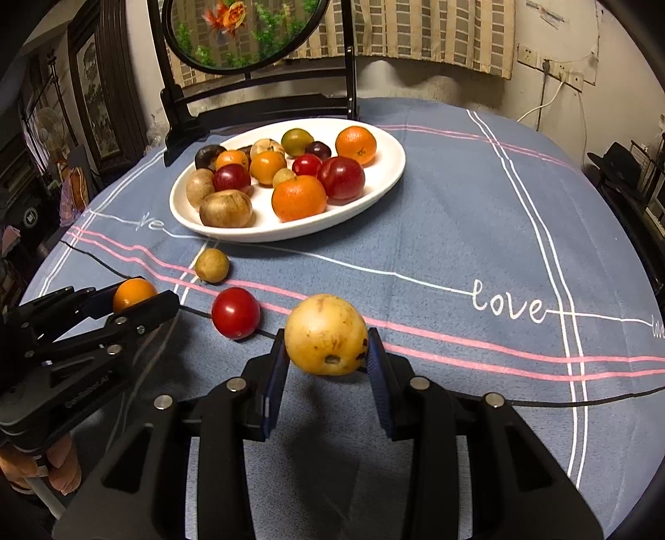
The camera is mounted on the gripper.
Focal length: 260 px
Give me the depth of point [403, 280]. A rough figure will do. It's roughly 17 centimeters from the lens.
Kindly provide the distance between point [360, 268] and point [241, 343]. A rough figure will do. 10 centimeters or so.
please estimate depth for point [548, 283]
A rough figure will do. 15 centimeters or so.
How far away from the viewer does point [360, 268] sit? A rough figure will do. Close to 18 centimeters.
